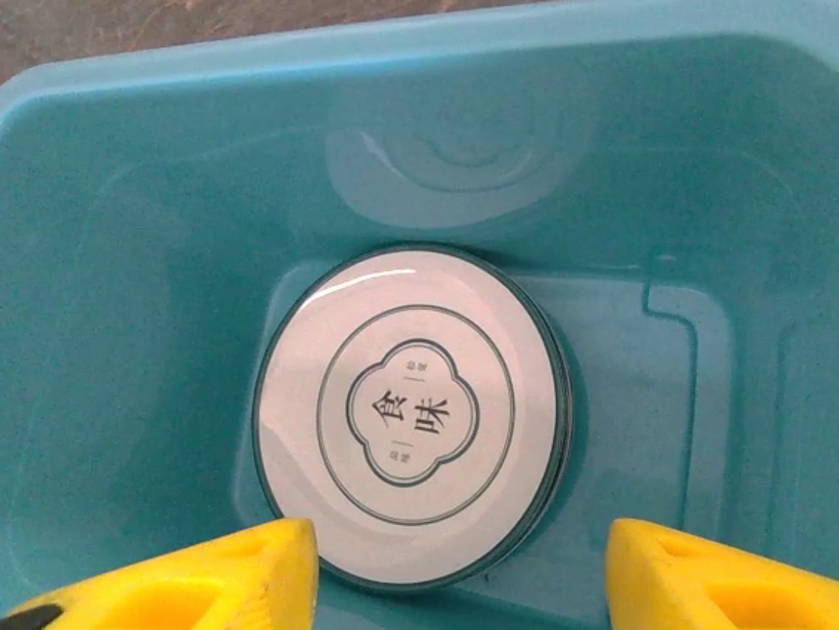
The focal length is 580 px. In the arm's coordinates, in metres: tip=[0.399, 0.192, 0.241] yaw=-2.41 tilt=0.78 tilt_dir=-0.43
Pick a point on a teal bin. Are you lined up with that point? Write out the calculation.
Teal bin: at (694, 166)
Going straight down, the gripper lands at: (621, 497)
Error right in the image: about 0.045 m
Error up in the image: about 0.109 m
Image right, in the arm's axes = (cos(yaw), sin(yaw)) = (cos(-2.41), sin(-2.41)) = (-0.744, -0.668)
Image up, in the arm's axes = (-sin(yaw), cos(yaw)) = (0.668, -0.744)
Move = error right * image right + error up * image up = 0.045 * (-0.744, -0.668) + 0.109 * (0.668, -0.744) = (0.039, -0.111) m
Target = tip + move = (0.399, 0.192) + (0.039, -0.111) = (0.438, 0.081) m
Distance to move = sqrt(0.039^2 + (-0.111)^2) = 0.118 m
Lined up (within 0.02 m)? 0.118 >= 0.02, so no
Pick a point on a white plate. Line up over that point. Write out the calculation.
White plate: at (411, 411)
Going straight down, the gripper lands at: (621, 497)
Error right in the image: about -0.104 m
Error up in the image: about 0.045 m
Image right, in the arm's axes = (cos(yaw), sin(yaw)) = (cos(-2.41), sin(-2.41)) = (-0.744, -0.668)
Image up, in the arm's axes = (-sin(yaw), cos(yaw)) = (0.668, -0.744)
Move = error right * image right + error up * image up = -0.104 * (-0.744, -0.668) + 0.045 * (0.668, -0.744) = (0.107, 0.036) m
Target = tip + move = (0.399, 0.192) + (0.107, 0.036) = (0.506, 0.228) m
Distance to move = sqrt(0.107^2 + 0.036^2) = 0.113 m
Already lined up (within 0.02 m)? 0.113 >= 0.02, so no
